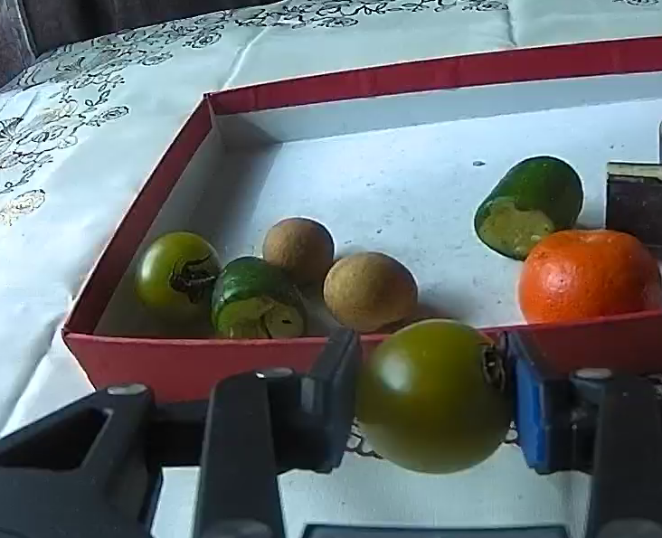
Depth reading at pixel (276, 59)? Answer in metres.
0.452
Of pixel (439, 225) and pixel (99, 417), which one is farther from the camera?
pixel (439, 225)
Report the depth value at pixel (540, 509). Answer in metres.
0.162
What's the camera depth reading for pixel (283, 361)? Answer in metres.
0.192
